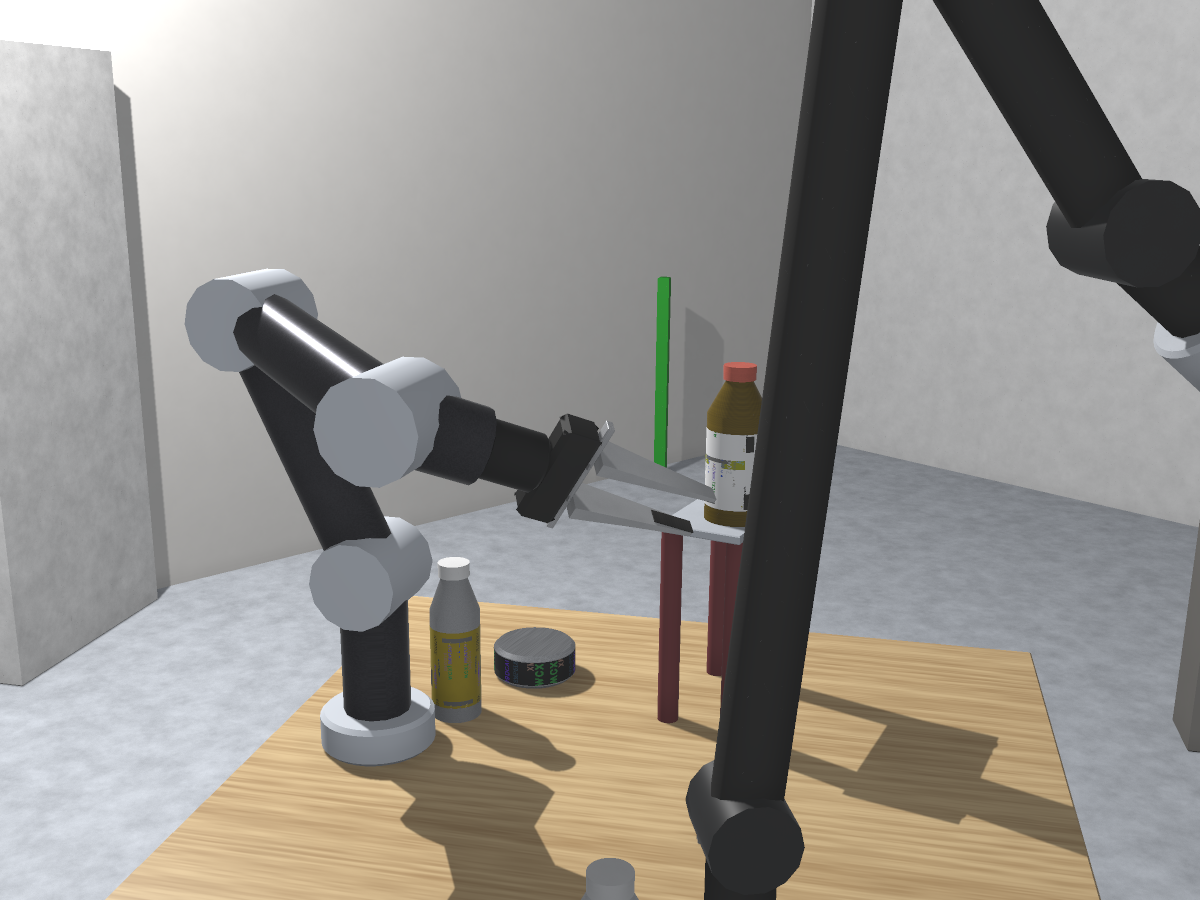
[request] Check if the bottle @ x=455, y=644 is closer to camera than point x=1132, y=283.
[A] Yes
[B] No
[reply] [B]
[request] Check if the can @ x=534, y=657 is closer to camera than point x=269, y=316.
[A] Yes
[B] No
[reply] [B]
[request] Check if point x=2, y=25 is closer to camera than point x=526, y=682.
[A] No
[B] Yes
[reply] [A]
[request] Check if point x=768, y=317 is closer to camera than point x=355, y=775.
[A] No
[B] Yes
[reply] [A]
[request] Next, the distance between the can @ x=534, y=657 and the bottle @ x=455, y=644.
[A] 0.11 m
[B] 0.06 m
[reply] [A]
